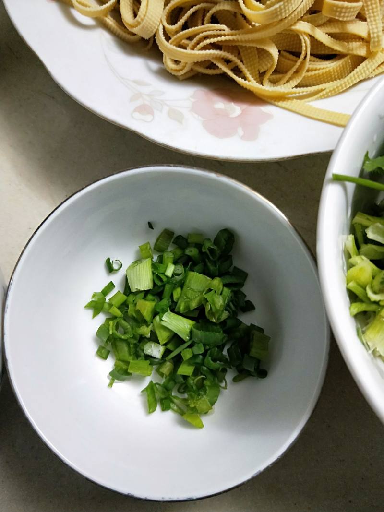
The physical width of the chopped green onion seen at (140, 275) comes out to one centimetre.
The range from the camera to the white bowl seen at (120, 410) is twenty-six centimetres.
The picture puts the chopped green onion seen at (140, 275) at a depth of twenty-seven centimetres.
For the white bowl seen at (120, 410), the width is twelve centimetres.
